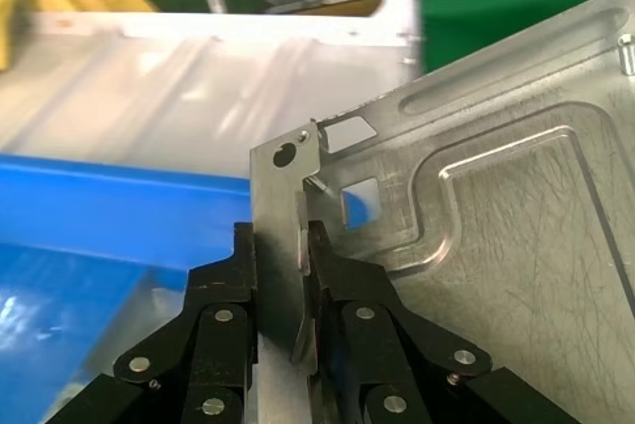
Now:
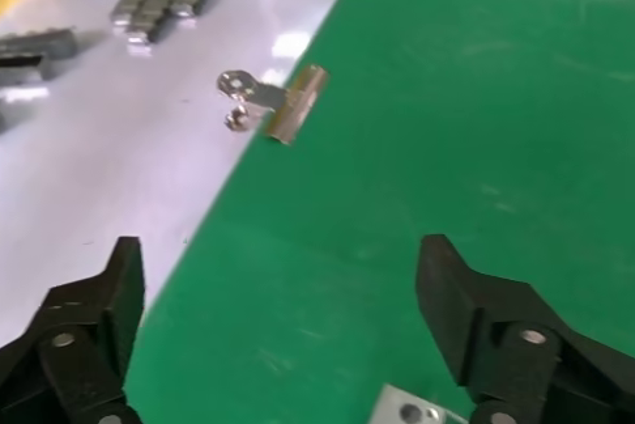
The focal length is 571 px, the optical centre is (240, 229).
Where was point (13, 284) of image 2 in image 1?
out of view
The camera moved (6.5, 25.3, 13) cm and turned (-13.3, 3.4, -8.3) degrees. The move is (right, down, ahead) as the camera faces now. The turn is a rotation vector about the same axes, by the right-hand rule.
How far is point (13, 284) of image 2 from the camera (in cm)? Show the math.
In image 1: out of view, so can't triangulate
Depth ~ 46.0 cm
